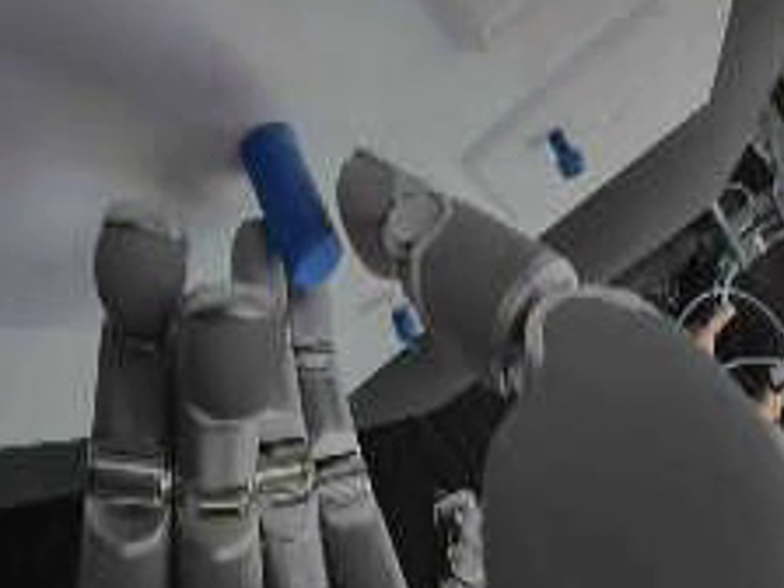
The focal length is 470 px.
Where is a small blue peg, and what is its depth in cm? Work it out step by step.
Location: (292, 204)
Edges: (255, 126), (321, 285)
Size in pixels = sqrt((321 - 255)^2 + (285 - 126)^2) = 172 px
Real size ≈ 4.3 cm
Depth = focal length * real size / size in pixels = 470 * 4.3 / 172 = 11.8 cm
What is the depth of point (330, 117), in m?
0.148
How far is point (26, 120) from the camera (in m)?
0.080
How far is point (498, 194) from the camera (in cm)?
25.6
